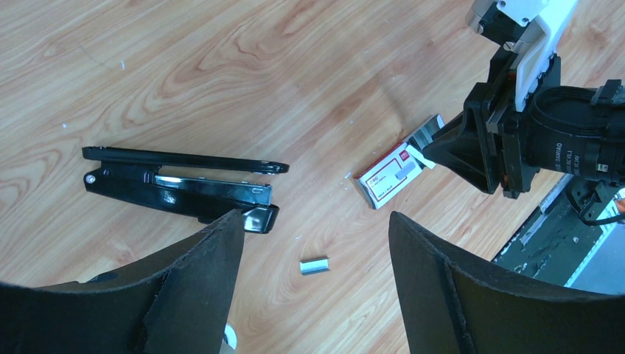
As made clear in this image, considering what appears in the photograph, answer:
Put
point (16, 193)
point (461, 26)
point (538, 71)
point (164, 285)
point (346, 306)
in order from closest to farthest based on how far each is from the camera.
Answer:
1. point (164, 285)
2. point (538, 71)
3. point (16, 193)
4. point (346, 306)
5. point (461, 26)

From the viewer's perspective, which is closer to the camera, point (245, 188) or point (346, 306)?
point (245, 188)

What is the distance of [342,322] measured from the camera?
13.08 inches

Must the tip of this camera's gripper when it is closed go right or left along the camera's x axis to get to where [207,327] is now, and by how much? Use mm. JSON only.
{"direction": "left", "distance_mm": 33}

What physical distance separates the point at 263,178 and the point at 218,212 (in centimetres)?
5.6

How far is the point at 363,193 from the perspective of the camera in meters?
0.328

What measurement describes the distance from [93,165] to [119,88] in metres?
0.065

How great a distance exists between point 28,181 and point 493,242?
0.474 metres

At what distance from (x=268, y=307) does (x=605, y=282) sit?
50.9 cm

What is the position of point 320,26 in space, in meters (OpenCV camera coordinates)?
(0.002, -0.150, 0.309)

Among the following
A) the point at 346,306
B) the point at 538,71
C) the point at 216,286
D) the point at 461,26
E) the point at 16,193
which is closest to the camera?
the point at 216,286

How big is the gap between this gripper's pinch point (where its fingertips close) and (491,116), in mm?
139

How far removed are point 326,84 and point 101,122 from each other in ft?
0.649

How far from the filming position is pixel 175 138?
270mm

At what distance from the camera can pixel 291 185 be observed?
307 mm

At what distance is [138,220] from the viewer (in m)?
0.263

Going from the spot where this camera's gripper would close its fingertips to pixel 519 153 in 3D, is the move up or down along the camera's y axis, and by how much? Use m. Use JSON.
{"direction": "up", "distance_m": 0.035}

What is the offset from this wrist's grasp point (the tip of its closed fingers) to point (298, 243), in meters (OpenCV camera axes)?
(-0.018, 0.045, 0.163)

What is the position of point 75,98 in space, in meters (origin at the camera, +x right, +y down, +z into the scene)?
(-0.189, -0.063, 0.245)

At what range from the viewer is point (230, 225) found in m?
0.124

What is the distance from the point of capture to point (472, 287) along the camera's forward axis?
0.231 feet

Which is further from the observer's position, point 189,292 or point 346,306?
point 346,306

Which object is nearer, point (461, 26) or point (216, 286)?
point (216, 286)

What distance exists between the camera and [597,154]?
7.46 inches

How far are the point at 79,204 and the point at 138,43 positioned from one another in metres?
0.137

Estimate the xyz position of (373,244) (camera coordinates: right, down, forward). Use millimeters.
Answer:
(59, 69, 340)

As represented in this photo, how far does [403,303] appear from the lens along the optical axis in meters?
0.122
